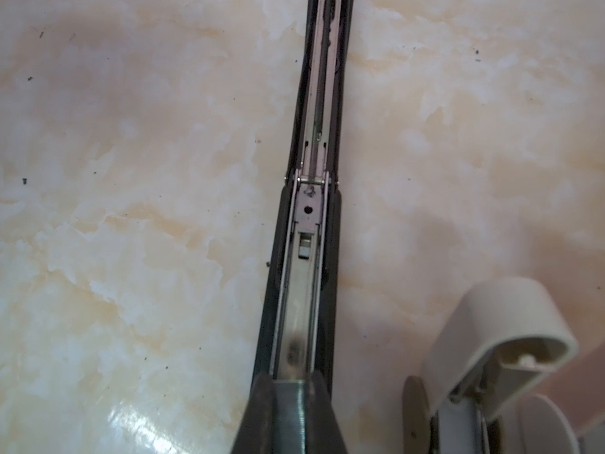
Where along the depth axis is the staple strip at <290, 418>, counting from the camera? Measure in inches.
About 3.1 in.
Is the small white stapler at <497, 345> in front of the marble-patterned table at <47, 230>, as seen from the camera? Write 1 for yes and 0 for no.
1
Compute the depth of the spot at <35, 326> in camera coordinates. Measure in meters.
It's 0.146 m away.
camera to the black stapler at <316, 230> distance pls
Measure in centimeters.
Looks like 12.8 cm.
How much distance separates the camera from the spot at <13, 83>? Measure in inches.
Somewhere near 7.7 in.
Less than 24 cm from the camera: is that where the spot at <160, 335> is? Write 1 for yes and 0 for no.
1
